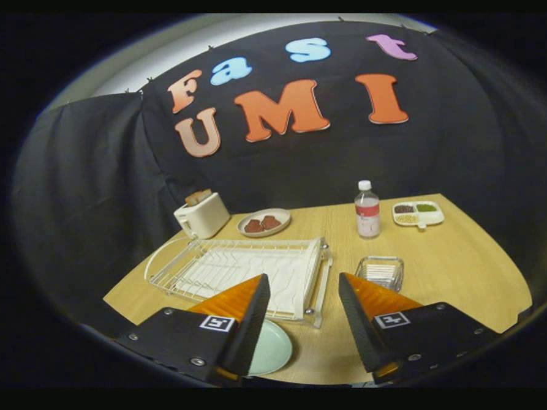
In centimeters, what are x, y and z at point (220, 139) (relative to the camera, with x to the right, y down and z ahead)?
(-25.2, -34.6, 86.1)

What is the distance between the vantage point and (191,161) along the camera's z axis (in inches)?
38.54

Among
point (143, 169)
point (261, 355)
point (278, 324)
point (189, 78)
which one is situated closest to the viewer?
point (261, 355)

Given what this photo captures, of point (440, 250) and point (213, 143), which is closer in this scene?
point (440, 250)

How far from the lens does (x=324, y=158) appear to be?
74.3 cm

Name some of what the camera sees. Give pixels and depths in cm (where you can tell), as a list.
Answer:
- pale green plate (273, 349): 25.4 cm
- water bottle (368, 210)
- white wire dish rack (241, 265)
- cream toaster (201, 215): 72.8 cm
- small wire basket (380, 272)
- wooden table (449, 268): 29.8 cm

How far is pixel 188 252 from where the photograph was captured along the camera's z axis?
579 mm

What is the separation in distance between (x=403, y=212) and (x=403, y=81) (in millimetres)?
564

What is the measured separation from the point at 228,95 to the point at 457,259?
1.04 m

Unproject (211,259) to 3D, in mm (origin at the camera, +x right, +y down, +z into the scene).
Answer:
(-201, 198, 601)

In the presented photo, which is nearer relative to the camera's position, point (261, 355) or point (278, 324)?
point (261, 355)

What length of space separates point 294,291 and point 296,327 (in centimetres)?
10.0

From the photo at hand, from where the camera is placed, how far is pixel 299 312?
0.27 meters

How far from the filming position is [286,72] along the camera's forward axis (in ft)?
2.03

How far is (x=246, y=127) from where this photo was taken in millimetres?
791

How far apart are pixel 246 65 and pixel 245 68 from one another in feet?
0.06

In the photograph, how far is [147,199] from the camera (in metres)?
1.04

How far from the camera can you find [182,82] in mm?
765
